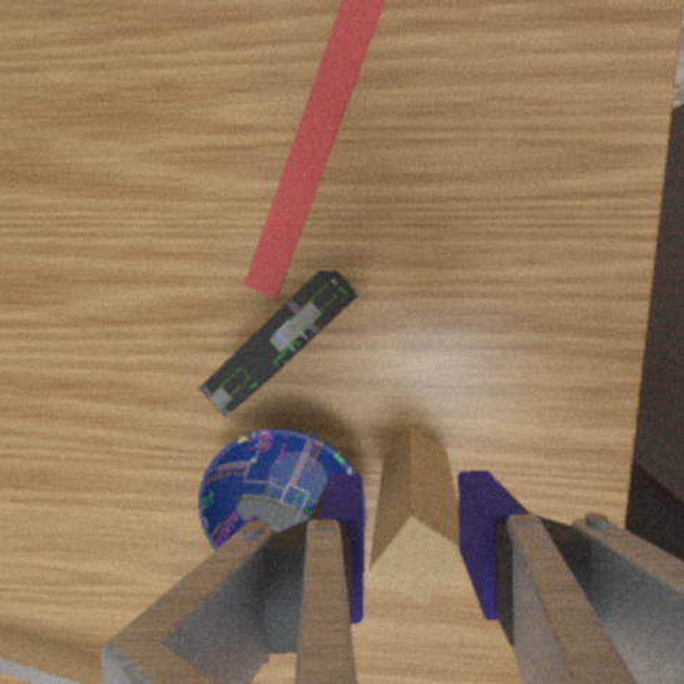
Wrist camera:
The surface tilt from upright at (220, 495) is 29 deg.
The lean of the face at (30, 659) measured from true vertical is 1 deg.
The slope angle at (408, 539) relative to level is 0 deg.
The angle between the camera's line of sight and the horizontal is 77 deg.
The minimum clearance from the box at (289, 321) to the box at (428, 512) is 9.1 cm.
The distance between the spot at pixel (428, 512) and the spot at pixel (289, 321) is 12.1 cm.
